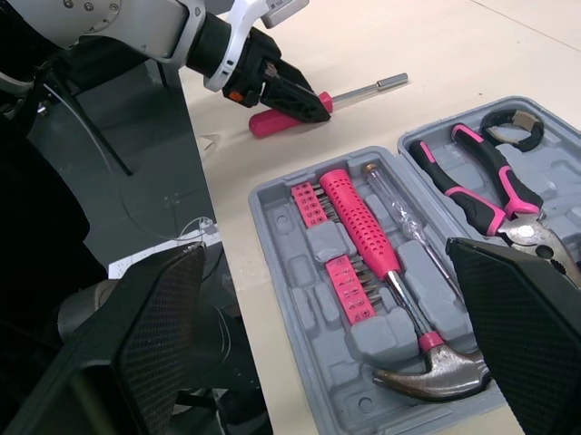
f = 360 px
How far back from the lens is the grey moulded tool case near (368,340) (centimeters)? Answer in a sentence.
Answer: As far as I can tell, the grey moulded tool case near (368,340) is 20.0 cm from the camera.
What is the distance between the camera and the spot at (442,348) (centimeters)? Answer in a sentence.
Answer: Seen from the camera, the spot at (442,348) lies at a depth of 19.0 cm.
Say the depth of the spot at (133,292). Measure in centimeters. Answer in a sentence.
Answer: The spot at (133,292) has a depth from the camera of 6.8 cm.
Which is farther from the spot the photo was taken from, the spot at (414,416) or the spot at (280,113)? Answer in a sentence.
Answer: Between the spot at (280,113) and the spot at (414,416), the one that lies farther from the camera is the spot at (280,113).
Estimate the extra distance from the camera to the spot at (19,15) compared with the spot at (467,396). Measure in centimeters. Answer in a sentence.
Answer: The spot at (19,15) is more remote from the camera than the spot at (467,396) by 4.8 cm.
